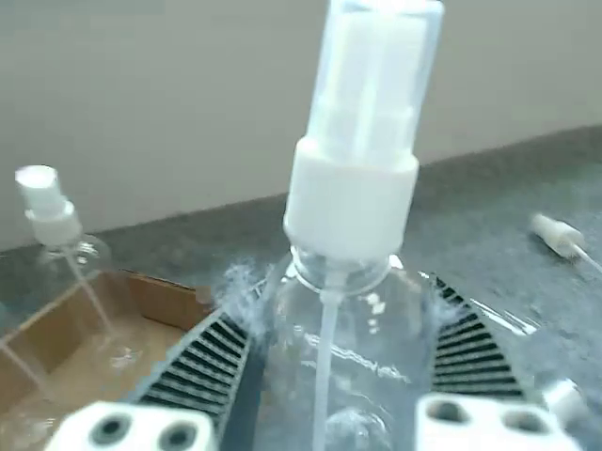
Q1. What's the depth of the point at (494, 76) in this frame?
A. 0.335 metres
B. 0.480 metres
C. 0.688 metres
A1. B.

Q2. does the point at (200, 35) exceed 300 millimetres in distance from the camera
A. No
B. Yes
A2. B.

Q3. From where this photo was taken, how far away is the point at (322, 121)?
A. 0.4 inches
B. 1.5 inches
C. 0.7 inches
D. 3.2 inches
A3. D.

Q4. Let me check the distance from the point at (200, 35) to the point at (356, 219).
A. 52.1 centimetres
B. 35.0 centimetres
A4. B.

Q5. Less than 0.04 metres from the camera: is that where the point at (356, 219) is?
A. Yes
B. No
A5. B.

